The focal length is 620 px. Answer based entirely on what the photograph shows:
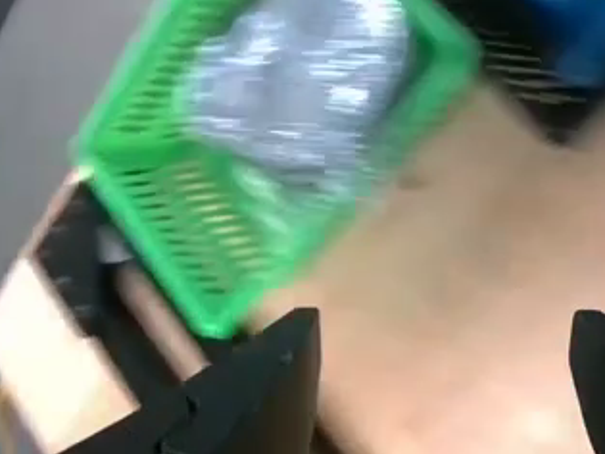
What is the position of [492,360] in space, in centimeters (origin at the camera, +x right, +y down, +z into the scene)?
(7.9, 5.5, 24.9)

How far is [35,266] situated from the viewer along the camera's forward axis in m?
0.383

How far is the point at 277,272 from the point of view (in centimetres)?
24.6

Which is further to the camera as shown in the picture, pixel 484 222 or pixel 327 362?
pixel 327 362

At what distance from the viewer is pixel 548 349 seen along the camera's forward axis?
236mm

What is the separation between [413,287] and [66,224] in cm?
20.0

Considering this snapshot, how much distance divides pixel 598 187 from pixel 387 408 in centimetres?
13.5

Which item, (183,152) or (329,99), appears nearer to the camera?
(329,99)

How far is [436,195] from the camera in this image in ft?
0.845

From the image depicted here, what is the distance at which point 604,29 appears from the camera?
194 millimetres

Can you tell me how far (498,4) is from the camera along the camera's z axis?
0.224 m

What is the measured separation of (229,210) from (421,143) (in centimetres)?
9.8

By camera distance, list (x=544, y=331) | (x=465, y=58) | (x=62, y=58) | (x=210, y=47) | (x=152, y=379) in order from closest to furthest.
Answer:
1. (x=465, y=58)
2. (x=544, y=331)
3. (x=210, y=47)
4. (x=152, y=379)
5. (x=62, y=58)

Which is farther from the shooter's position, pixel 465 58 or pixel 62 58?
pixel 62 58

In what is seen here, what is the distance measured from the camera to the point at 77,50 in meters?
1.692

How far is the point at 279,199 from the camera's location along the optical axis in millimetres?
271

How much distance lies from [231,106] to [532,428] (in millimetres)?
174

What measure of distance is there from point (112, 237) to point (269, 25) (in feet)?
0.520

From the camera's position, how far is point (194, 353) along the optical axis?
1.073 feet

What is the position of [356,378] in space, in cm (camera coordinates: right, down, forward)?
(2.5, 7.0, 28.7)

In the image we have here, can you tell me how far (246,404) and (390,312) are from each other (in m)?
0.208

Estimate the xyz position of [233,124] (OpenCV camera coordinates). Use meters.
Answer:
(-0.024, -0.038, 0.235)

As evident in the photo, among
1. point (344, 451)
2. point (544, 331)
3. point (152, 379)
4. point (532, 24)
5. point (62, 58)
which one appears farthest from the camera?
point (62, 58)
